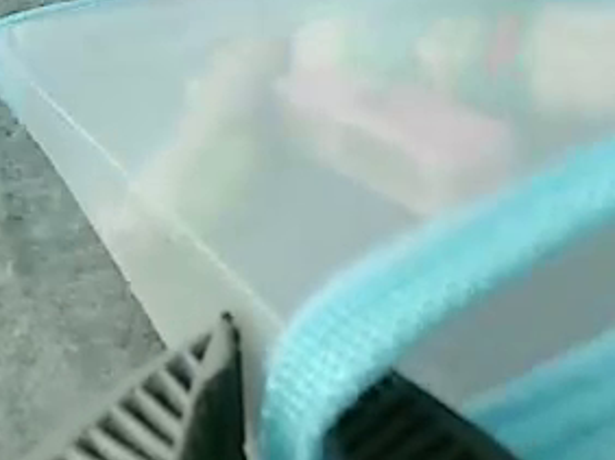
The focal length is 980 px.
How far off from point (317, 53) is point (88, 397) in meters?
0.099

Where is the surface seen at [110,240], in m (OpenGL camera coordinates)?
(-0.046, -0.002, -0.232)

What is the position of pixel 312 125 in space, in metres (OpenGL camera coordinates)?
(0.001, 0.023, -0.218)

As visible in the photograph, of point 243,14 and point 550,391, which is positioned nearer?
point 550,391

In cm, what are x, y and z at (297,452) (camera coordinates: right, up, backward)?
(-0.1, -2.5, -11.1)

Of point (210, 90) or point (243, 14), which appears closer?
point (210, 90)

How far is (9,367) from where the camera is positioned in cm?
22.2

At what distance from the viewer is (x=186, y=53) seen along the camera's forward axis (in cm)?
25.4

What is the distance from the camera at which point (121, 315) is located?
227 mm

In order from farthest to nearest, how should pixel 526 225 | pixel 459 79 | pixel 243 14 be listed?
pixel 243 14 > pixel 459 79 > pixel 526 225

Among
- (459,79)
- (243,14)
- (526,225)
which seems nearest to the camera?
(526,225)

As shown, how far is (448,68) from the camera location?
230 millimetres

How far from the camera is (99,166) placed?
0.228 m

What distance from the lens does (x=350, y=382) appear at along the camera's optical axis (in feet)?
0.357

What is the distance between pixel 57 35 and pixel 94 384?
0.100 meters

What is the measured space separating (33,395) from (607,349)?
0.446 ft

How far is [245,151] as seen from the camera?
211mm

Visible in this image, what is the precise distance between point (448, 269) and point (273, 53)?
14.9cm

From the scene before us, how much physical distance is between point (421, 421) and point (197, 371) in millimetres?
27

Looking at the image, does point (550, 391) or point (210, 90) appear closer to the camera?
point (550, 391)

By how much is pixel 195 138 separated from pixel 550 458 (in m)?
0.120

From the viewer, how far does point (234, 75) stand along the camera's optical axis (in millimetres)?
242

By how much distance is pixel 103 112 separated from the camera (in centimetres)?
23.7
